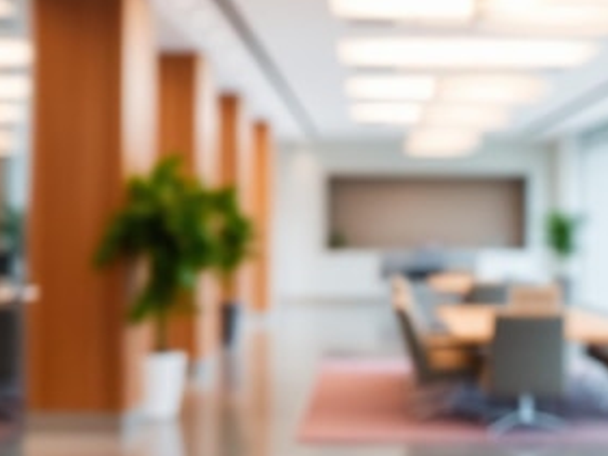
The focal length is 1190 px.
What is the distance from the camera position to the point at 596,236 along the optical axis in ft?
74.4

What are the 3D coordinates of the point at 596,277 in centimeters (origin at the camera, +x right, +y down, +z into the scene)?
(561, 95, 2258)

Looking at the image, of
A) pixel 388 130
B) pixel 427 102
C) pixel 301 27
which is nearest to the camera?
pixel 301 27

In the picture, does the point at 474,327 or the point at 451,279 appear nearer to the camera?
the point at 474,327

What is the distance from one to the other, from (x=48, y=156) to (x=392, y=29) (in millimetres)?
3717

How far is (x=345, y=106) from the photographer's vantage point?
1764 centimetres

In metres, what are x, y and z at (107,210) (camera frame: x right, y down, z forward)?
(-1.46, -0.13, 8.83)

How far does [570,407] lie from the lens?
9852 mm

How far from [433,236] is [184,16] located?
14.7 meters

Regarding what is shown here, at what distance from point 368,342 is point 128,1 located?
769 centimetres

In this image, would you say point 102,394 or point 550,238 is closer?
point 102,394

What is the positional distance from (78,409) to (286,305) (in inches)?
571

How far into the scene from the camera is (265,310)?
21037mm

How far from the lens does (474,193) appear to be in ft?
80.5

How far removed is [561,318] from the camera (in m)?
8.29

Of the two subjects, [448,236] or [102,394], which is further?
[448,236]

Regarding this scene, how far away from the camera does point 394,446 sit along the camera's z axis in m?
8.16

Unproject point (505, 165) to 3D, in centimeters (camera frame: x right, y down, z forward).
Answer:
(411, -128, 2405)

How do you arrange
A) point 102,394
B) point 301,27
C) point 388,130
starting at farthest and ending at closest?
point 388,130 → point 301,27 → point 102,394

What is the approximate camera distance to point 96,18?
8847 millimetres

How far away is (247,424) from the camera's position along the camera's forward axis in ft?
30.1

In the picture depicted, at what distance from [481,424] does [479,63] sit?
506cm

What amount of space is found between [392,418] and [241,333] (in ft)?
24.8
